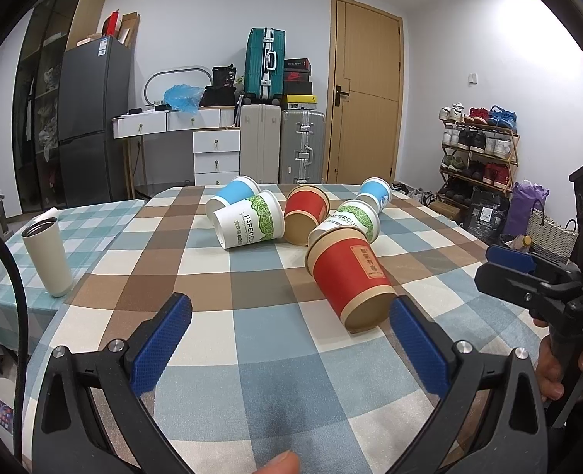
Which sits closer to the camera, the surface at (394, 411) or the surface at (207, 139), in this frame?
The surface at (394, 411)
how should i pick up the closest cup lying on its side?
grip gently around its sides
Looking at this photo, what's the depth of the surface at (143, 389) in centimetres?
6.3cm
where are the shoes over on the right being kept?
they're on a rack with several shelves against the wall.
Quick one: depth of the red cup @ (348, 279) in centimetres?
19.9cm
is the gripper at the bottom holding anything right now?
no, its fingers are open and there's nothing between them.
